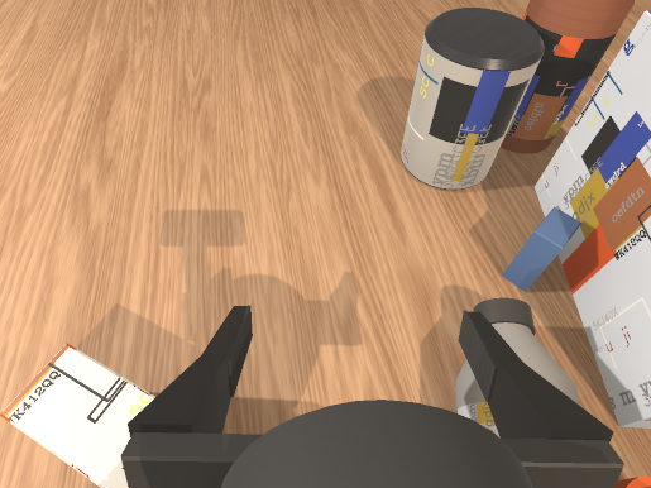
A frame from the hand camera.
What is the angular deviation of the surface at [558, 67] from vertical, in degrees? 0°
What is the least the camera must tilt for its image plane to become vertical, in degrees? 56°
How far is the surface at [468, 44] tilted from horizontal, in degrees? 0°
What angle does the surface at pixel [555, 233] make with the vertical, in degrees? 89°
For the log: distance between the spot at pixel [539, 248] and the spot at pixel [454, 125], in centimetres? 9.4 centimetres
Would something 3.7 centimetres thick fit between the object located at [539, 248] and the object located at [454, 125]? yes
